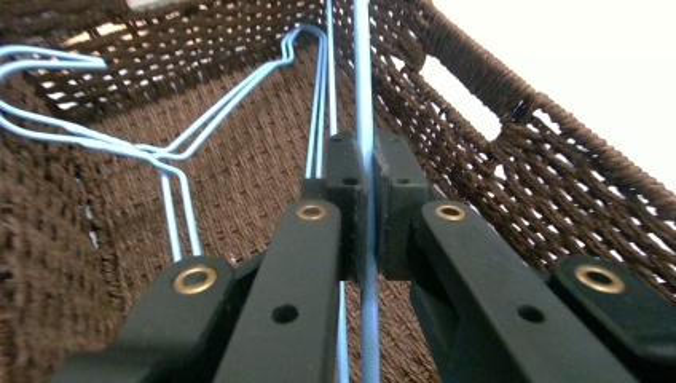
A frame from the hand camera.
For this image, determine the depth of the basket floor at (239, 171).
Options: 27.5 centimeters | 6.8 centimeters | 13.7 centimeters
27.5 centimeters
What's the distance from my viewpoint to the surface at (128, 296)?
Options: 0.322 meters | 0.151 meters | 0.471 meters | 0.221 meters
0.221 meters
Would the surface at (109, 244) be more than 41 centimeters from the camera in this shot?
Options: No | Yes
No
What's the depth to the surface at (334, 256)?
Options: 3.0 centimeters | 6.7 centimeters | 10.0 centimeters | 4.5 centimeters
6.7 centimeters
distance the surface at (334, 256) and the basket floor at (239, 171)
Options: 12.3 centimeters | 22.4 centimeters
22.4 centimeters
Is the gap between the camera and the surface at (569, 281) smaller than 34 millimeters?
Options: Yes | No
No
